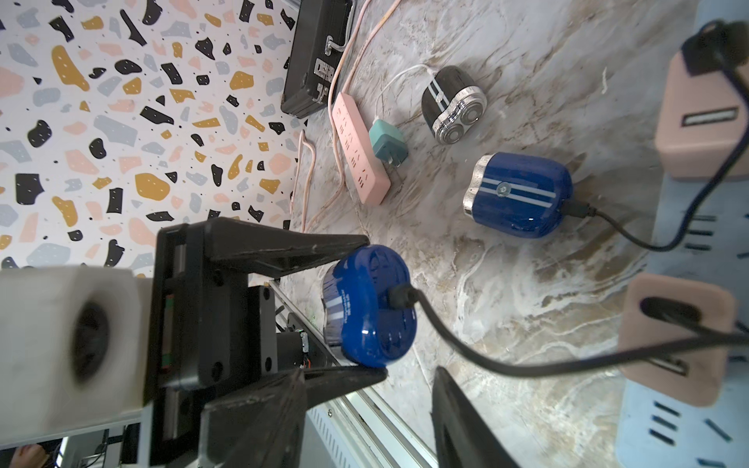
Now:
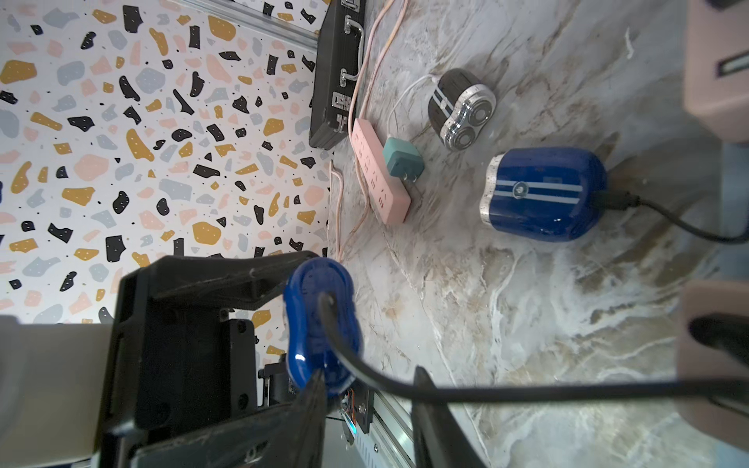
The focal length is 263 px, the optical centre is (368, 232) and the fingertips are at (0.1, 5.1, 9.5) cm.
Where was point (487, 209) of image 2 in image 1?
[471, 202]
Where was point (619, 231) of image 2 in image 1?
[574, 235]
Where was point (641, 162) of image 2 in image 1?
[599, 181]
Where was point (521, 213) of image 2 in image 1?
[501, 209]
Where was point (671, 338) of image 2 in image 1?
[600, 319]
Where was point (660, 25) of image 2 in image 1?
[630, 71]
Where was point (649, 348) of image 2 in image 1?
[583, 327]
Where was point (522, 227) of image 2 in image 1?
[498, 221]
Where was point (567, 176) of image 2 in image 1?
[544, 183]
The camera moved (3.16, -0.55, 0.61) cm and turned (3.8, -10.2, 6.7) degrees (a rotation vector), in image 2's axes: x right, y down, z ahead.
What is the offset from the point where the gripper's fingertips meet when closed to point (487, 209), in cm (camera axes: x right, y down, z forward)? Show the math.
Same point in image 1: (471, 202)
Lens distortion: small
With the camera's turn undone = (471, 202) rotated by (-3.8, 10.2, -6.7) degrees = (525, 202)
Disparity in x = 525 − 487 = 38 px
Pixels from centre = 525 − 368 = 157 px
Depth = (focal length × move right − pixels from centre × move ahead) ÷ disparity = (263 × 3.16 − 157 × 0.61) ÷ 38 = (831.08 − 95.77) ÷ 38 = 735.31 ÷ 38 = 19.4 cm
Right of the camera = (x − centre x) × depth ÷ focal length = (487 − 368) × 19.4 ÷ 263 = 8.8 cm
Down from the camera = (y − centre y) × depth ÷ focal length = (209 − 232) × 19.4 ÷ 263 = -1.7 cm
From the fingertips = (right, down, depth) − fingertips = (8.8, -1.7, 19.4) − (0.1, 5.1, 9.5) = (8.7, -6.8, 9.9) cm
Is that point where the fingertips would close? no
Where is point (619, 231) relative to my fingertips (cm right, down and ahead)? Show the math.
Same point in image 1: (574, 235)
Lens distortion: small
With the camera's turn undone = (574, 235) rotated by (-3.8, 10.2, -6.7) degrees = (663, 223)
Disparity in x = 663 − 619 = 44 px
Pixels from centre = 663 − 368 = 295 px
Depth = (focal length × move right − pixels from centre × move ahead) ÷ disparity = (263 × 3.16 − 295 × 0.61) ÷ 44 = (831.08 − 179.95) ÷ 44 = 651.13 ÷ 44 = 14.8 cm
Right of the camera = (x − centre x) × depth ÷ focal length = (619 − 368) × 14.8 ÷ 263 = 14.1 cm
Down from the camera = (y − centre y) × depth ÷ focal length = (231 − 232) × 14.8 ÷ 263 = -0.1 cm
From the fingertips = (right, down, depth) − fingertips = (14.1, -0.1, 14.8) − (0.1, 5.1, 9.5) = (14.0, -5.2, 5.3) cm
Is that point where the fingertips would close? no
